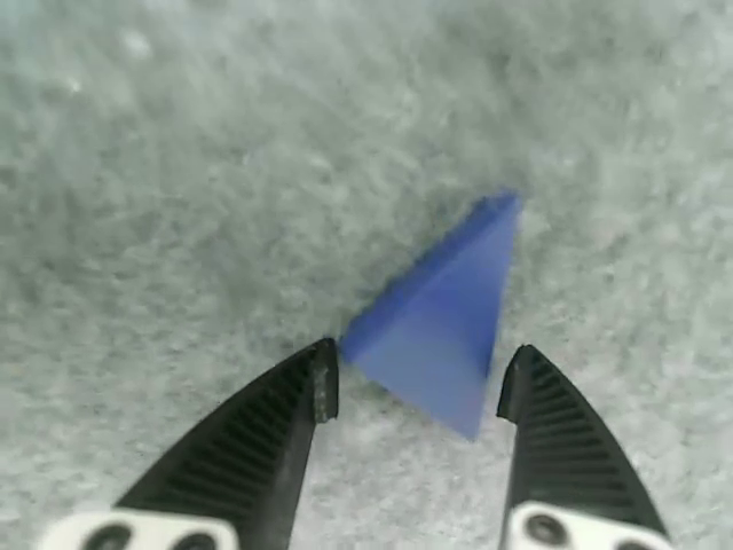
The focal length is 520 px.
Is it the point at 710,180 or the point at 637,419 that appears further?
the point at 637,419

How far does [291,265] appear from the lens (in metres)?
0.110

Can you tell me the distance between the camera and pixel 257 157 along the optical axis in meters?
0.094

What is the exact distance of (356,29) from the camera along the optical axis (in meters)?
0.086

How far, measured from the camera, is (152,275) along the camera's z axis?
0.342ft

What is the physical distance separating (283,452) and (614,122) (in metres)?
0.094

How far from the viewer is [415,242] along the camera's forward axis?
11.4cm

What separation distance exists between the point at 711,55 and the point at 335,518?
158 mm

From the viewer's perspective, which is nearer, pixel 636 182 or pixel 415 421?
pixel 636 182

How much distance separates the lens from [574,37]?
9.7cm

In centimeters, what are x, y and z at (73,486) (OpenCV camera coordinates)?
(-7.2, 5.5, 13.1)

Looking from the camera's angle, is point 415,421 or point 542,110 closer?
point 542,110

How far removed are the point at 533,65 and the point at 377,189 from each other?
37mm

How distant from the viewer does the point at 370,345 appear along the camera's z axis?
12.0 centimetres

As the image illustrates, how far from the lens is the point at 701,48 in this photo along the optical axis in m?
0.105

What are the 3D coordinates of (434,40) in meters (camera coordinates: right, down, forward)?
(0.013, -0.040, 0.091)

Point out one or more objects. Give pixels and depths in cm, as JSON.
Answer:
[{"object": "blue triangle", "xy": [446, 308], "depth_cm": 11.9}]

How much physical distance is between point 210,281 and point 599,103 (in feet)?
0.287
